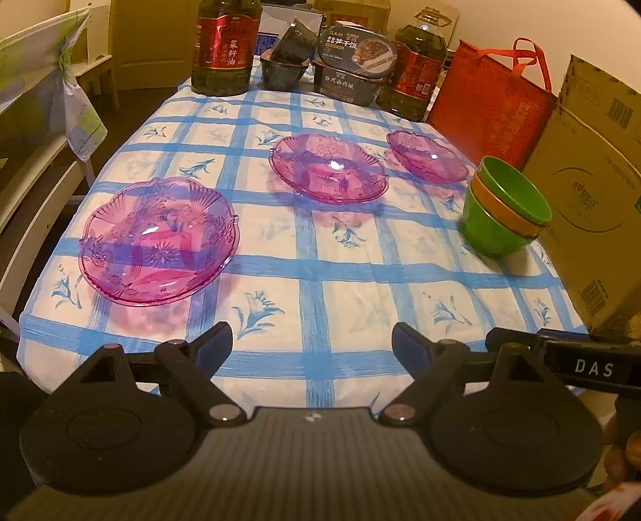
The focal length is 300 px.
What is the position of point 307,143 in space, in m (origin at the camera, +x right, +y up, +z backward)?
(-0.008, 0.184, -0.474)

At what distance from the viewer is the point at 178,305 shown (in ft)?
0.900

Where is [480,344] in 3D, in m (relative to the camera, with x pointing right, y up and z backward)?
(0.200, -0.108, -0.305)

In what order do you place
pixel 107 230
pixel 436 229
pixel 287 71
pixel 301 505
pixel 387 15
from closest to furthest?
pixel 301 505 → pixel 107 230 → pixel 436 229 → pixel 287 71 → pixel 387 15

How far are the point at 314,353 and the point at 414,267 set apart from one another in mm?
180

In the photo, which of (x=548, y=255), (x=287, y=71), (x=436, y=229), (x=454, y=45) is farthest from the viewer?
(x=454, y=45)

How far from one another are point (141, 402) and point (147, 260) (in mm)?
283

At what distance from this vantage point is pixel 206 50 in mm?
541

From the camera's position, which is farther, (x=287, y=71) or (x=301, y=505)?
(x=287, y=71)

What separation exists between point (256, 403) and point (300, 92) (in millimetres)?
740

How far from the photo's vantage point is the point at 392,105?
2.444ft

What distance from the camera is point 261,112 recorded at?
587 millimetres

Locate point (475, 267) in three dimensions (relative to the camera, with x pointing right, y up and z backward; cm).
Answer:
(24.3, -2.0, -40.1)

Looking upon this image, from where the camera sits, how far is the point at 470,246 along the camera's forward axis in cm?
43.1

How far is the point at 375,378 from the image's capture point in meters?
0.265

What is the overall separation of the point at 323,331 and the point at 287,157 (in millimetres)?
282

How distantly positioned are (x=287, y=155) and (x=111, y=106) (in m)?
1.772

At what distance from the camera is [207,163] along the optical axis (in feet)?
1.419

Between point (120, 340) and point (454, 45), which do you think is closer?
point (120, 340)

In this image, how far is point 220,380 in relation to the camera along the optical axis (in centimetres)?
23.6

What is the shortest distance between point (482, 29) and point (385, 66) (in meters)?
1.349

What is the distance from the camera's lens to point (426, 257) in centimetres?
39.0

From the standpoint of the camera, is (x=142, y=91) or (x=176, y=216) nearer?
(x=176, y=216)
